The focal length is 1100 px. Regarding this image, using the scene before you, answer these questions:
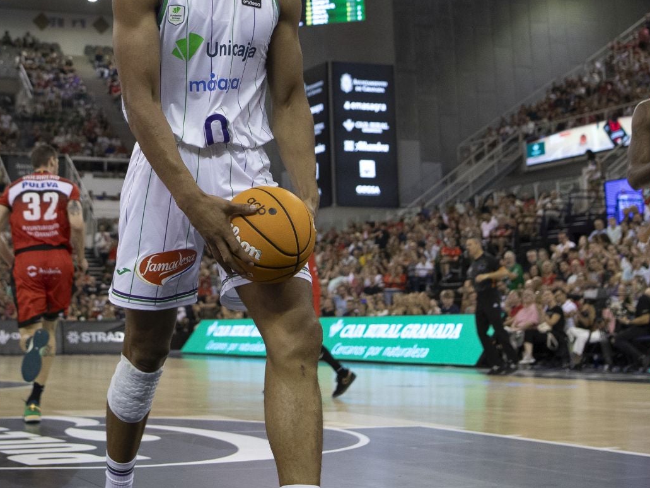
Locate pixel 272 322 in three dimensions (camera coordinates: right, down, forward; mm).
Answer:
(-140, 211, 2995)

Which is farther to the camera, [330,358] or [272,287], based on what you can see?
[330,358]

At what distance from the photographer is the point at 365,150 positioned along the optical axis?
1124 inches

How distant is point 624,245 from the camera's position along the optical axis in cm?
1635

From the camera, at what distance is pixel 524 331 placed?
15334 mm

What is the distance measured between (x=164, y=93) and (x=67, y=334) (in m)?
22.5

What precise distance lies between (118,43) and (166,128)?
314 millimetres

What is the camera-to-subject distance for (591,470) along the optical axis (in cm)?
517

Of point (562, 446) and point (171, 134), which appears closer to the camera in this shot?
point (171, 134)

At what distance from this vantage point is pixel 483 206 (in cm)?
2403

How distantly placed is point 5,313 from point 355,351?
443 inches

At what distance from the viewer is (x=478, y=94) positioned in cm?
3260

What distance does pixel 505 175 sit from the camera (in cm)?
2938

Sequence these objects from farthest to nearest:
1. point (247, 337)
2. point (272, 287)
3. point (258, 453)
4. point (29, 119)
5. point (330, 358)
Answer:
point (29, 119) > point (247, 337) > point (330, 358) > point (258, 453) > point (272, 287)

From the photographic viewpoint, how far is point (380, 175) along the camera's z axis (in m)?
28.7

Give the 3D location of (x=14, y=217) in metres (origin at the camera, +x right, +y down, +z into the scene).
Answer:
(-2.26, -0.20, 8.27)

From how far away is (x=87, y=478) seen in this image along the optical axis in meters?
5.17

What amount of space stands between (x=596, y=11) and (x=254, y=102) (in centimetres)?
3213

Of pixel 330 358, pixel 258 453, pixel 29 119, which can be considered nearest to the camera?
pixel 258 453

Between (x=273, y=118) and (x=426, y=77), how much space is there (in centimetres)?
2892

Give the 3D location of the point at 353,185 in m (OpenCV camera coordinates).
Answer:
(0.74, -1.50, 28.40)

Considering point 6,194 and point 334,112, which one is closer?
point 6,194

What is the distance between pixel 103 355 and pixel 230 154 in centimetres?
2165
